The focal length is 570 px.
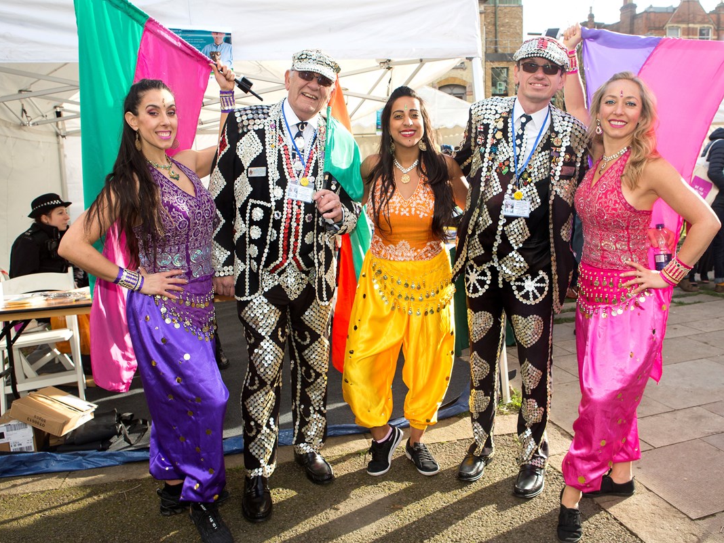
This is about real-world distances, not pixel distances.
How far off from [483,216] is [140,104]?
153 centimetres

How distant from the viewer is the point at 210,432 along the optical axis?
2406 mm

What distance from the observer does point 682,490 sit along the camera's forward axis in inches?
106

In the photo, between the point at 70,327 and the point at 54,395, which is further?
the point at 70,327

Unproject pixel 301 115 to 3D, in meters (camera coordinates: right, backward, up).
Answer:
(-0.27, -2.54, 0.69)

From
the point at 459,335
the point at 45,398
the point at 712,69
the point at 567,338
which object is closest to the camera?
the point at 712,69

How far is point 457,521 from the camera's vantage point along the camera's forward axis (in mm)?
2530

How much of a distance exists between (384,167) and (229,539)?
182 cm

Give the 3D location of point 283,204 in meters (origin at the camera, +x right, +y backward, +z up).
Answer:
(-0.34, -2.49, 0.29)

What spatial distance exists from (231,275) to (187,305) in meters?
0.26

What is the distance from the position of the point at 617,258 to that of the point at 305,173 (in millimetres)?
1372

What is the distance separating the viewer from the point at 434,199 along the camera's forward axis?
2.75m

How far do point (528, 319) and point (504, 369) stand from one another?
3.56 feet

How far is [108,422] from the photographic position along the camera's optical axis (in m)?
3.55

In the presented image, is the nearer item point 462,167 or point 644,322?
point 644,322

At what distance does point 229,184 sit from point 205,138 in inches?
344

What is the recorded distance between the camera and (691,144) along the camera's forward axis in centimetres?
278

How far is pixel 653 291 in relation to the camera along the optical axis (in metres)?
2.33

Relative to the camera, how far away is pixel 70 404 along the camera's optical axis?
354 cm

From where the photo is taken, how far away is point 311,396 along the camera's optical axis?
284cm

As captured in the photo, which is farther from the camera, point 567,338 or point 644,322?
point 567,338

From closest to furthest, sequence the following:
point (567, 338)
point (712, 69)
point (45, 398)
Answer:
point (712, 69) → point (45, 398) → point (567, 338)

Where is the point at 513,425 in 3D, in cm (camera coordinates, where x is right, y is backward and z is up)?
(92, -346, -94)
